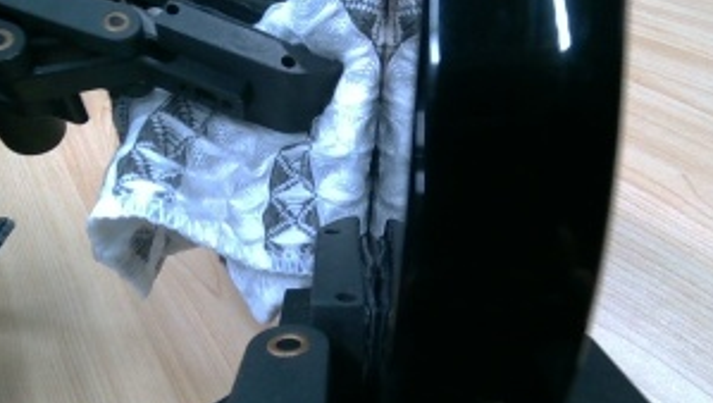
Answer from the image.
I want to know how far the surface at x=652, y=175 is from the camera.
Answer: Roughly 27.9 cm.
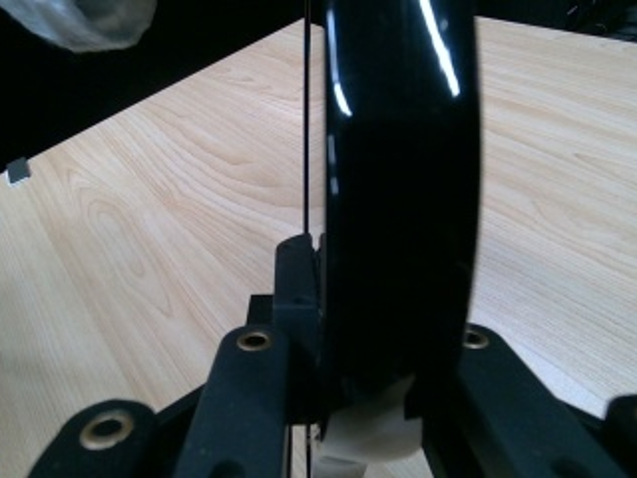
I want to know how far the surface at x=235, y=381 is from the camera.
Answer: Roughly 6.5 cm.
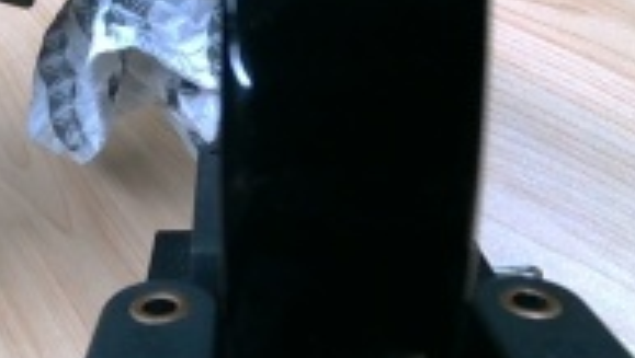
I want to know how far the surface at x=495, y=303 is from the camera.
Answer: Roughly 7.9 cm.
